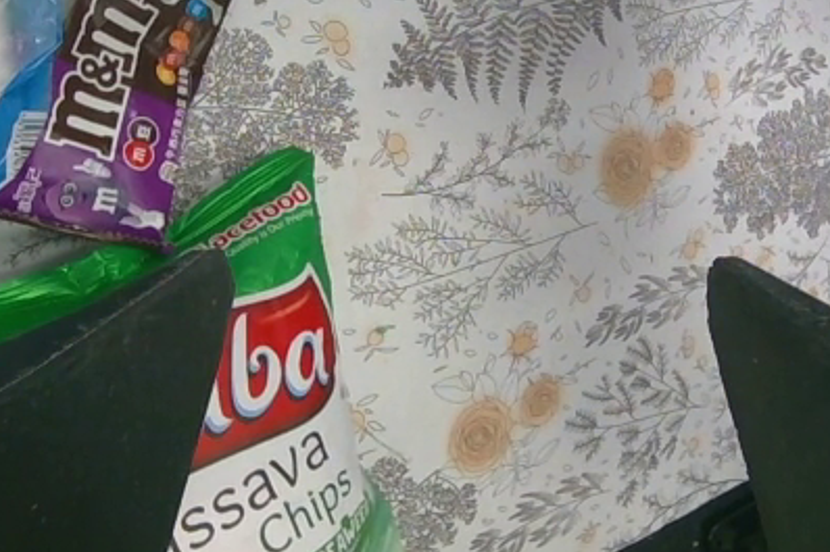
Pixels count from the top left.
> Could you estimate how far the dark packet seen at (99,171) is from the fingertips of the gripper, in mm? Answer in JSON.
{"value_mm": 191}
